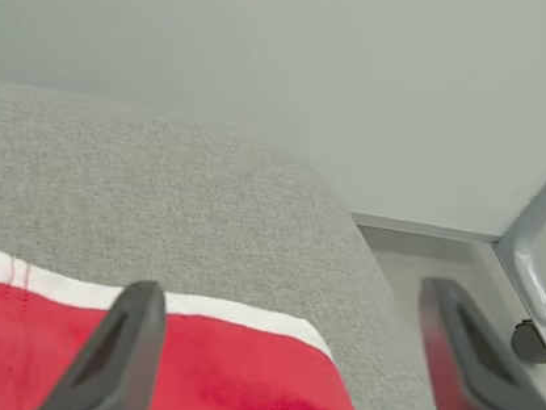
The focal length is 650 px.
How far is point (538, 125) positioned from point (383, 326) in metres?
0.621

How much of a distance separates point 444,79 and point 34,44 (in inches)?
18.01

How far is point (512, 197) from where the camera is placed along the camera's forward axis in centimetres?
93.7

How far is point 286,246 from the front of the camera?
0.346m

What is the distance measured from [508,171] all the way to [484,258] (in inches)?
11.72

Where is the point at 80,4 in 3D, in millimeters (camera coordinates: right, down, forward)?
(-189, -195, 643)

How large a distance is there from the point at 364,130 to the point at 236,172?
45.5 centimetres

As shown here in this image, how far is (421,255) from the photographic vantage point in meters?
1.046

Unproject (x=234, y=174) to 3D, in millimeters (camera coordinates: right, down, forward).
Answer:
(-23, -17, 379)

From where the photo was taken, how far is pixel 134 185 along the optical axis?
328 millimetres

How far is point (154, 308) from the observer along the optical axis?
10.3 cm

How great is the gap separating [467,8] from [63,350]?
2.114ft

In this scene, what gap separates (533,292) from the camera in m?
0.990

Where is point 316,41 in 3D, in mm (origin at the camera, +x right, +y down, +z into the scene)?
(46, -176, 715)

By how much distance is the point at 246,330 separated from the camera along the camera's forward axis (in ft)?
0.791

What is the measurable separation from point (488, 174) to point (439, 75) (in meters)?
0.192

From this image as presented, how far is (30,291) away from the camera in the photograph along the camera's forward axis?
21.1cm

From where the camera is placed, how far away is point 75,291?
22.4 cm
